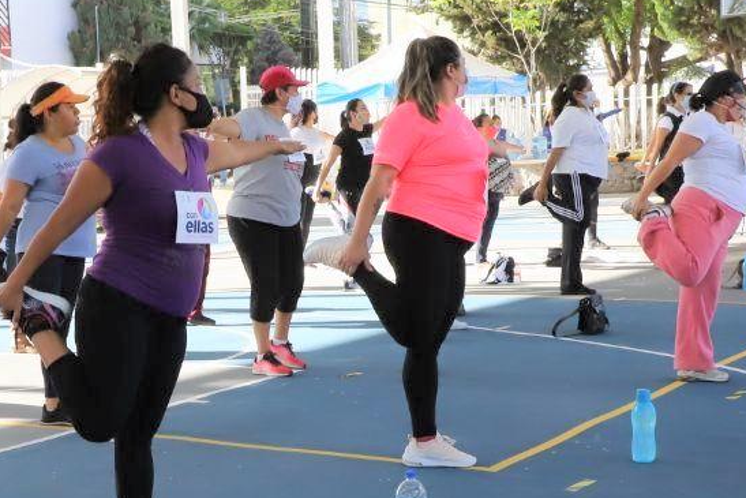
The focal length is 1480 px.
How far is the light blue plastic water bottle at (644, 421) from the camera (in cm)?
672.3
